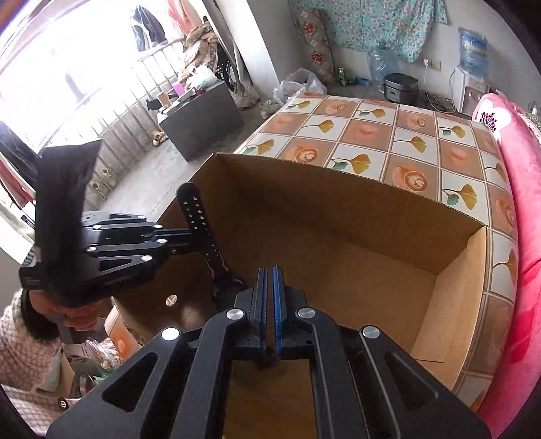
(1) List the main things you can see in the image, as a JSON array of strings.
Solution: ["open cardboard box", "black gripper", "second black device held by a hand", "dark object inside the box", "table with a tile pattern", "pink fabric", "patterned curtain", "large clear water bottles", "plastic bag", "grey box-like object on the floor", "railing", "hanging clothes"]
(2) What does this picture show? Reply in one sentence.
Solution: A black gripper reaches over an open cardboard box with a dark object inside, on a table with a tile-patterned top in a cluttered room.
(3) Work out how far the box seen at column 355, row 270 is from the point at column 116, row 195.
Solution: Roughly 2.273 metres.
(4) Judge whether the box seen at column 355, row 270 lies more than 0.1 metres away from the camera.
Solution: yes
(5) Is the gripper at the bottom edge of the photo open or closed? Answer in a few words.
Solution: Closed or nearly closed.
(6) i need the depth for the point at column 116, row 195
Solution: That's 1.725 metres.
